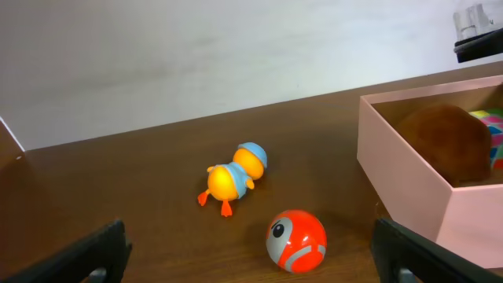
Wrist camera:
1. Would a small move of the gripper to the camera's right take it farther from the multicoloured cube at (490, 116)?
No
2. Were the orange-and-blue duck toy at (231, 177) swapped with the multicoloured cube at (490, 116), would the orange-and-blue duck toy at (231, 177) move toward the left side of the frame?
No
